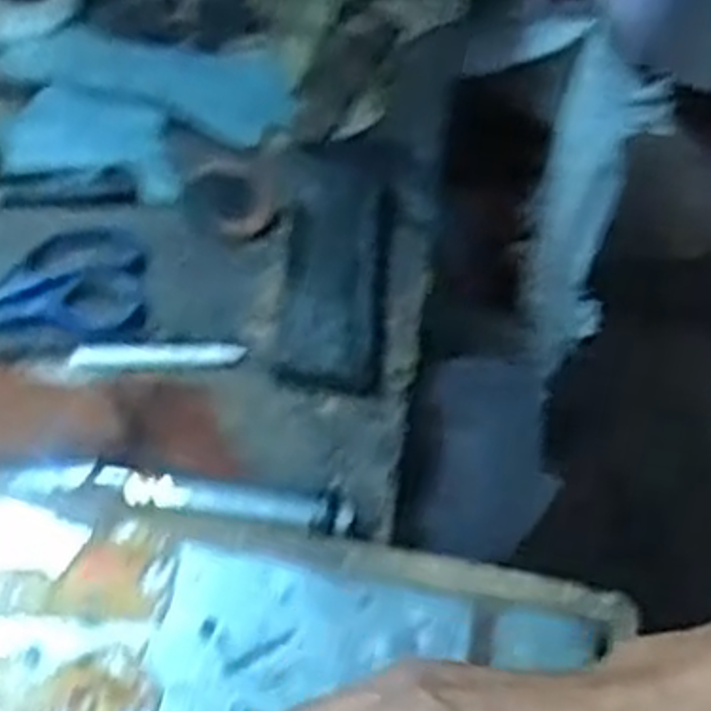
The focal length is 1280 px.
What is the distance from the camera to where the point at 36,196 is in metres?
0.716

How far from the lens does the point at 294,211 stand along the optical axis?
72.5 cm

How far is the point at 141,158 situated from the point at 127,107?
0.051 meters

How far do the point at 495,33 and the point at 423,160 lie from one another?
309mm

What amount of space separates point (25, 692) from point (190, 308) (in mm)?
235

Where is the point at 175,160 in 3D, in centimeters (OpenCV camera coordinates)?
(-10.5, -11.2, 74.9)

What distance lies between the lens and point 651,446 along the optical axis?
1764 millimetres

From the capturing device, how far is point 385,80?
845mm

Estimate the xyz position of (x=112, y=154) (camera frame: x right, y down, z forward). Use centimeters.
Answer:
(-14.0, -11.5, 73.8)

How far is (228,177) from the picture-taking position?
2.412ft

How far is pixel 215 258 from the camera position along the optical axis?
701mm

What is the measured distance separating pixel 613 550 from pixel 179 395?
4.121 ft

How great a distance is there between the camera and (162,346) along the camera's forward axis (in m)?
0.661

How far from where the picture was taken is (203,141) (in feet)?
2.547

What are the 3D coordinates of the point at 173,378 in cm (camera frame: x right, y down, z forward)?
(-9.4, 1.2, 65.6)

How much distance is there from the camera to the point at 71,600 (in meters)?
0.544

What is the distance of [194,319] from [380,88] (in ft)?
0.799
